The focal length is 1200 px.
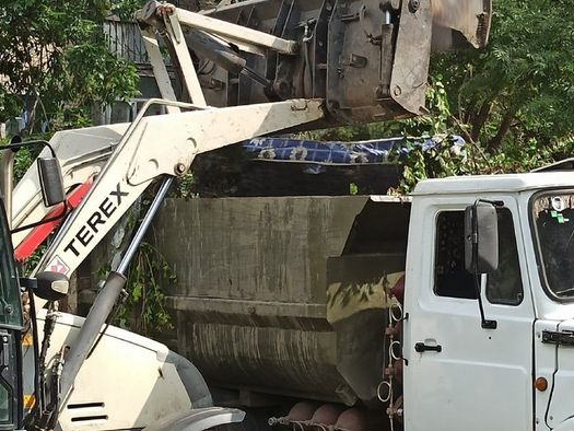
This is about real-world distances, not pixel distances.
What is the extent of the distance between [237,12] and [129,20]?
404 cm

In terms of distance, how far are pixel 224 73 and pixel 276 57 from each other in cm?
51

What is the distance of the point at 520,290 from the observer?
6332 mm

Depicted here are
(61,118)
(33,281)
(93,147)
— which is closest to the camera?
(33,281)

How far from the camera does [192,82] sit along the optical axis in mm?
7775

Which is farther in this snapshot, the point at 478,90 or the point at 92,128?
the point at 478,90

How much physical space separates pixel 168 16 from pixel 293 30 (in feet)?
3.05

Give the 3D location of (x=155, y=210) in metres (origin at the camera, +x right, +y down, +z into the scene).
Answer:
(-0.80, -0.03, 7.42)

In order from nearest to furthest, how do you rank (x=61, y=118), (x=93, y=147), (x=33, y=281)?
(x=33, y=281) → (x=93, y=147) → (x=61, y=118)

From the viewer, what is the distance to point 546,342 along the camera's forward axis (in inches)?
241

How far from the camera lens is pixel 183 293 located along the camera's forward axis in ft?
27.0

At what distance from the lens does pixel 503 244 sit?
21.2 feet

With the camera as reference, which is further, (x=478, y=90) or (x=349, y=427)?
(x=478, y=90)

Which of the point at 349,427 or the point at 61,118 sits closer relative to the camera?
the point at 349,427

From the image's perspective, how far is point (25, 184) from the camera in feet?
23.7

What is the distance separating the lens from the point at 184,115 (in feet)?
24.2

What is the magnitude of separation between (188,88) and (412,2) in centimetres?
153

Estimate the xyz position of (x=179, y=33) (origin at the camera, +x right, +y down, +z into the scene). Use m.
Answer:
(-0.69, -1.17, 7.80)

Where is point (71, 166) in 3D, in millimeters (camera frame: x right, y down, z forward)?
(-1343, -303, 7578)

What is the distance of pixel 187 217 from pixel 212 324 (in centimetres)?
76

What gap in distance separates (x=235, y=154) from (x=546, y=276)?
3139mm

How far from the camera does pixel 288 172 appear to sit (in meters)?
8.80

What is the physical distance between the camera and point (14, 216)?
713 cm
